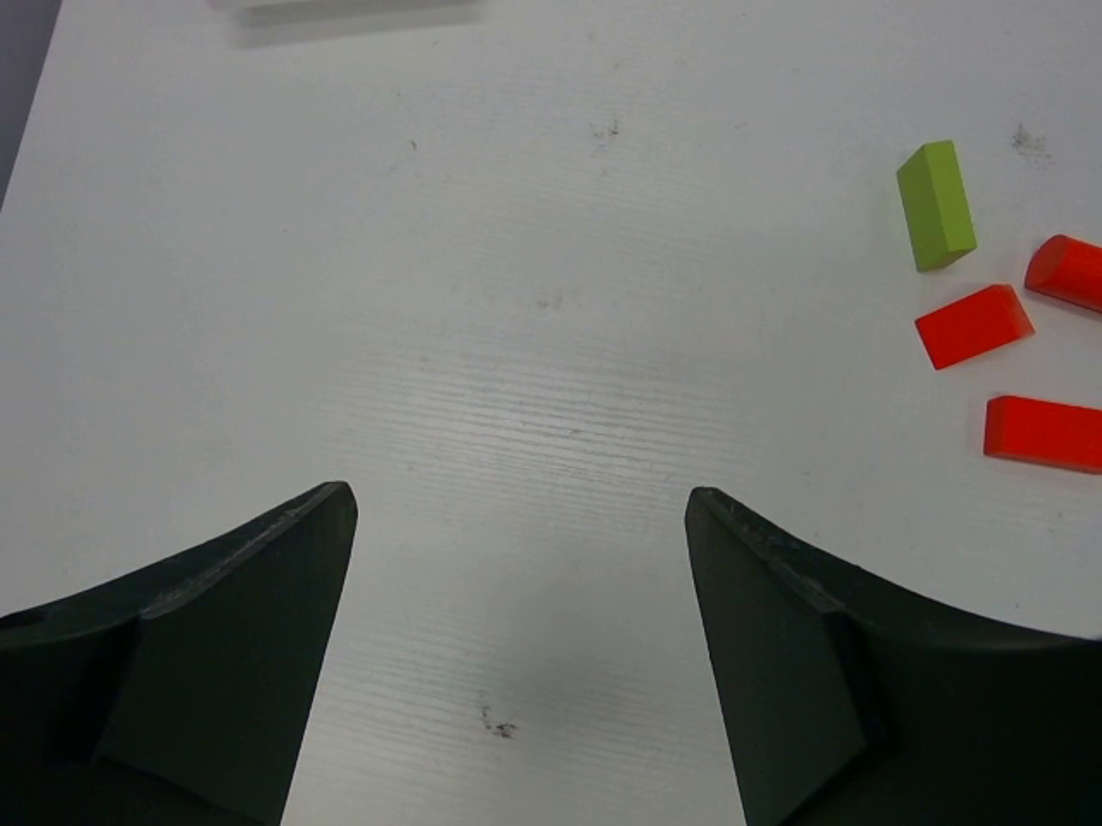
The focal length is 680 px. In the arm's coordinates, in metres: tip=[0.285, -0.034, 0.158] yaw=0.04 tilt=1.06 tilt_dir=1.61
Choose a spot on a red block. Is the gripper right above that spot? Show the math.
Red block: at (989, 319)
Going straight down, the gripper lands at: (534, 521)
Error right in the picture ≈ 0.195 m
Error up in the picture ≈ 0.084 m
Picture right, in the arm's axes = (cos(yaw), sin(yaw)) = (cos(0.04), sin(0.04)) = (0.999, 0.040)
Picture up, in the arm's axes = (-sin(yaw), cos(yaw)) = (-0.040, 0.999)
Move = error right × picture right + error up × picture up = 0.195 × (0.999, 0.040) + 0.084 × (-0.040, 0.999) = (0.191, 0.092) m
Goal = tip + move = (0.285, -0.034) + (0.191, 0.092) = (0.476, 0.058) m
Length of the move = √(0.191² + 0.092²) = 0.212 m
Lined up (within 0.02 m)? 0.212 ≥ 0.02, so no
